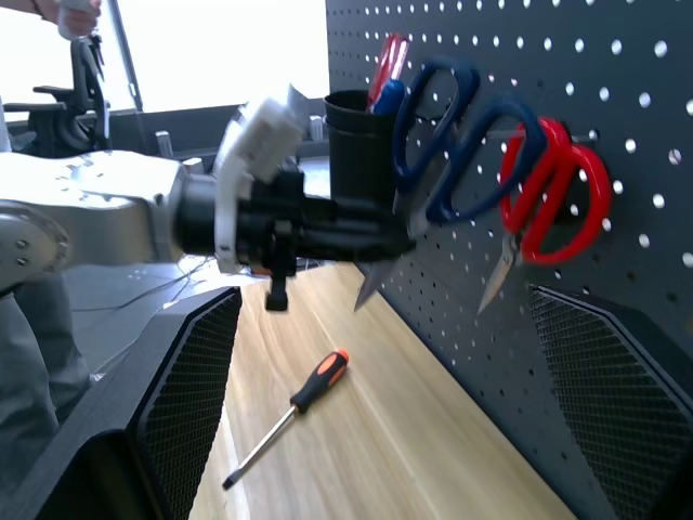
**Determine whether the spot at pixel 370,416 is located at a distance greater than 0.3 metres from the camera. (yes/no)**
yes

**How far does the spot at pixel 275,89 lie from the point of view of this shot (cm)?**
19.9

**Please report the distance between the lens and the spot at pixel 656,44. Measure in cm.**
19.8

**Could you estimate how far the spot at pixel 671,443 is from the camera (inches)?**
2.4

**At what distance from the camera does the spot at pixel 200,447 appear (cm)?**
7.7

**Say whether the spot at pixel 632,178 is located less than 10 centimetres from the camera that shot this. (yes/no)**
no

